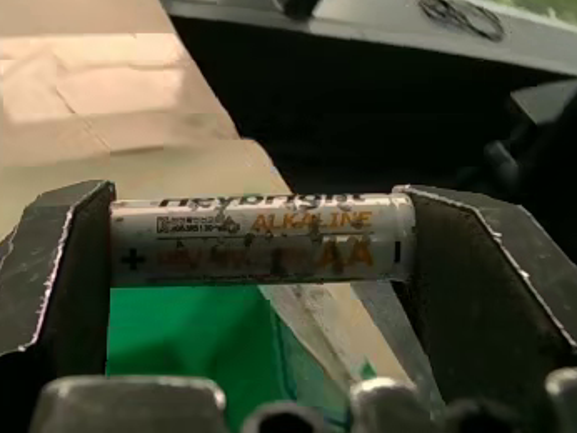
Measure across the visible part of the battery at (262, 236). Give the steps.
Actual span ≈ 1.4 cm
Edges: (262, 195), (264, 283)
Span in pixels = √((264 - 262)² + (283 - 195)²) = 88 px
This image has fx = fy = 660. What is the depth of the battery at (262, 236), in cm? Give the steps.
Depth = focal length · actual span / span in pixels = 660 · 1.4 / 88 = 10.5 cm
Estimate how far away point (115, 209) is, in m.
0.108
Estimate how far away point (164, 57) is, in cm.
36.4
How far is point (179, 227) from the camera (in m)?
0.105
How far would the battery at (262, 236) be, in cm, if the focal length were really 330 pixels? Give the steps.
Depth = focal length · actual span / span in pixels = 330 · 1.4 / 88 = 5.2 cm
